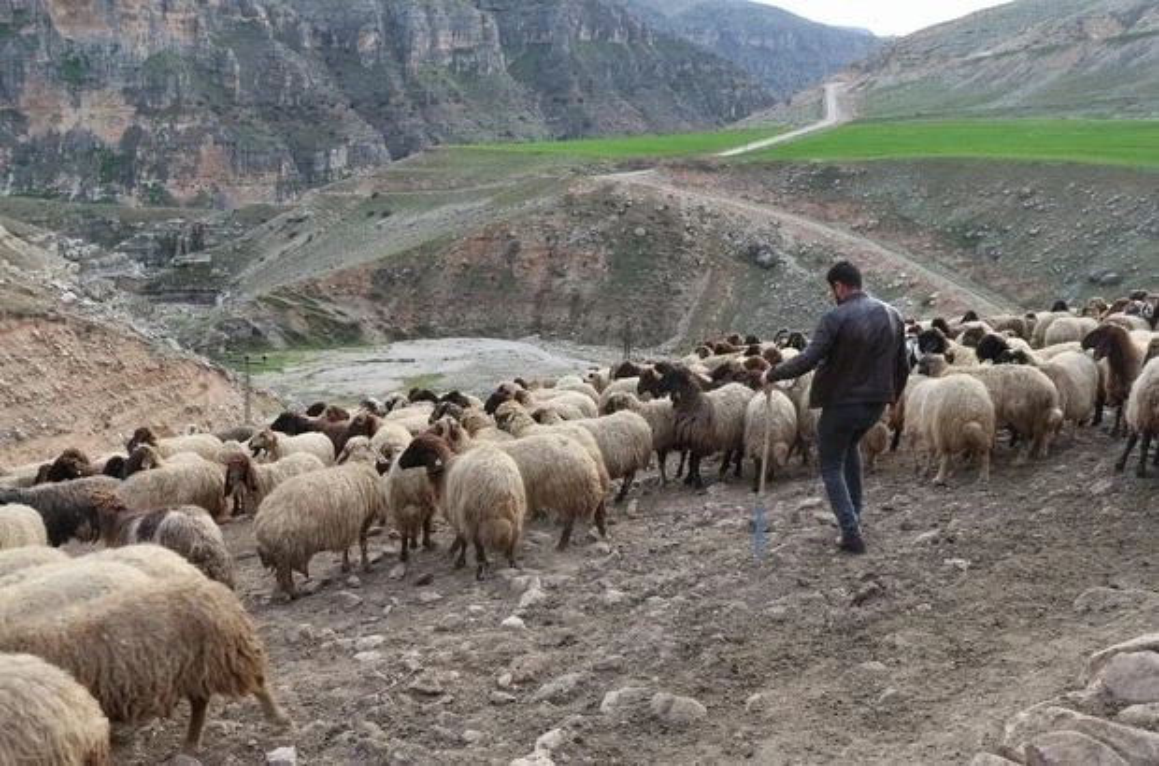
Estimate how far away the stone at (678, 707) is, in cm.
688.7
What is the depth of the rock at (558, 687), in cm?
743.8
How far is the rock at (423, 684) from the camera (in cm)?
768.8
